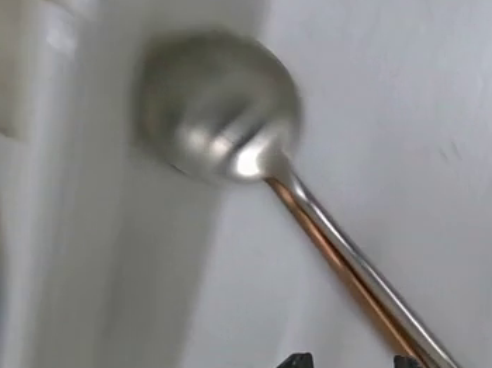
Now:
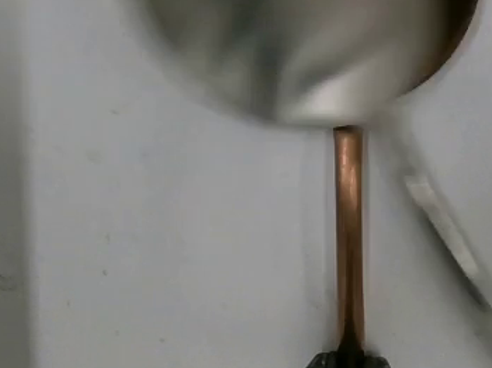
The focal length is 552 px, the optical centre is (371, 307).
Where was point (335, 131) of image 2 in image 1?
moved
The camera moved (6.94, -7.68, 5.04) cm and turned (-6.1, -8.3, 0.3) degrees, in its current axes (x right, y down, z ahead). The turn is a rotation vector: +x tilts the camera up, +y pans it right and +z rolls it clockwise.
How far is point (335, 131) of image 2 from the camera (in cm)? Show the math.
Match in image 1: it moved, so can't triangulate
Depth by eye ≈ 11.9 cm
